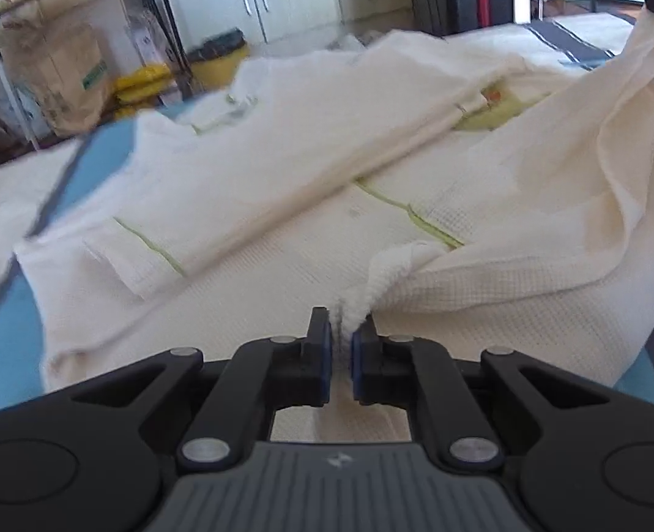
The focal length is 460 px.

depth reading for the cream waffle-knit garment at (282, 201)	327 millimeters
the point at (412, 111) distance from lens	373 millimeters
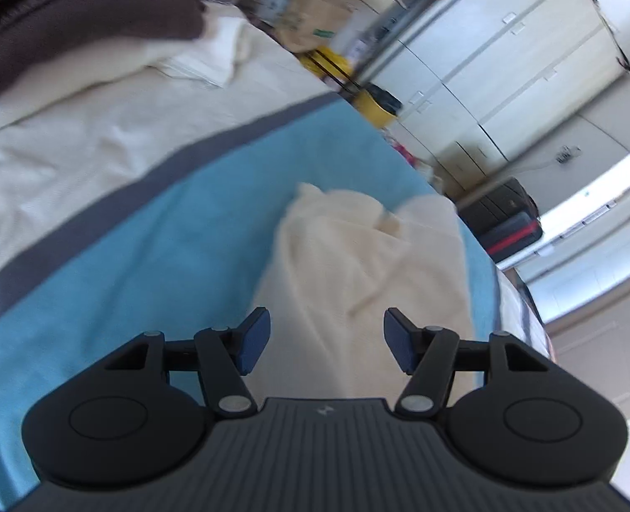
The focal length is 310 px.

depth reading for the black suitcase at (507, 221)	1126 millimeters
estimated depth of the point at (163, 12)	204 millimeters
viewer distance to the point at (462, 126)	1606 millimeters
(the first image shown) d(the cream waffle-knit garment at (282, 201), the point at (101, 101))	1426 millimeters
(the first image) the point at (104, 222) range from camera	367 millimeters
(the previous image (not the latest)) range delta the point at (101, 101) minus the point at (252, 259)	1102 millimeters
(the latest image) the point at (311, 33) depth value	1173 millimeters
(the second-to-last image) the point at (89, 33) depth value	1334 millimeters
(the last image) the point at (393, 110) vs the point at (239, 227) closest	the point at (239, 227)
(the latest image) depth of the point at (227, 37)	319 millimeters
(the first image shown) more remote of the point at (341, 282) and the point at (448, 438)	the point at (341, 282)
